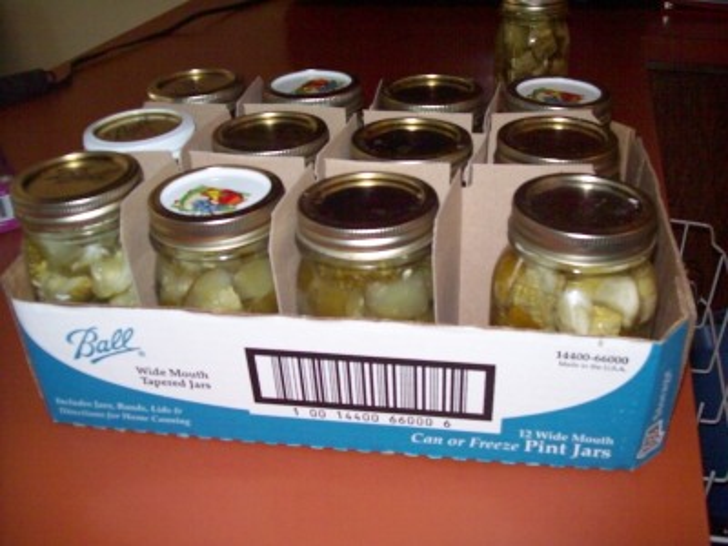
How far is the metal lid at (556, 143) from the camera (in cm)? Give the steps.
Edge pixels: (496, 134), (619, 151)
Actual size ≈ 7.8 cm
Apparent size = √((619 - 496)² + (151 - 134)²) = 124 px
Focal length ≈ 760 px
Depth = focal length · actual size / apparent size = 760 · 7.8 / 124 = 47.8 cm
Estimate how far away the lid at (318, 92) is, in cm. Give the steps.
Edge pixels: (265, 86), (361, 102)
Actual size ≈ 7.6 cm
Apparent size = √((361 - 265)² + (102 - 86)²) = 97 px
Depth = focal length · actual size / apparent size = 760 · 7.6 / 97 = 59.5 cm
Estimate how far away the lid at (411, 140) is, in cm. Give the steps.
Edge pixels: (352, 135), (473, 147)
Actual size ≈ 7.9 cm
Apparent size = √((473 - 352)² + (147 - 135)²) = 122 px
Depth = focal length · actual size / apparent size = 760 · 7.9 / 122 = 49.2 cm
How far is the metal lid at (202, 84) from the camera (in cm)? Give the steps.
Edge pixels: (148, 86), (244, 88)
Actual size ≈ 7.6 cm
Apparent size = √((244 - 148)² + (88 - 86)²) = 96 px
Depth = focal length · actual size / apparent size = 760 · 7.6 / 96 = 60.2 cm
